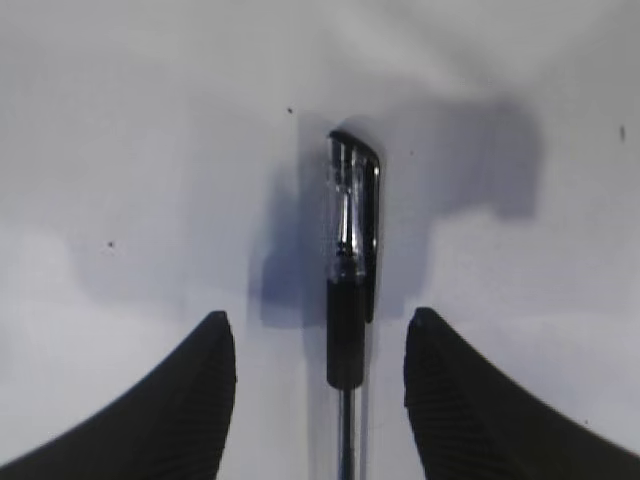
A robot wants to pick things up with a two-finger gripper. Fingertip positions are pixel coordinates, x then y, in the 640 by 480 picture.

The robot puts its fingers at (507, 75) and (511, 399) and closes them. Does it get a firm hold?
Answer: No

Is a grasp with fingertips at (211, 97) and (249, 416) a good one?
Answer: No

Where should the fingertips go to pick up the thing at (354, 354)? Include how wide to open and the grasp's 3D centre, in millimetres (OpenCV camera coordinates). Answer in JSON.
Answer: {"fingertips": [[339, 399], [340, 99]], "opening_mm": 83, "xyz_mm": [5, 11, 129]}

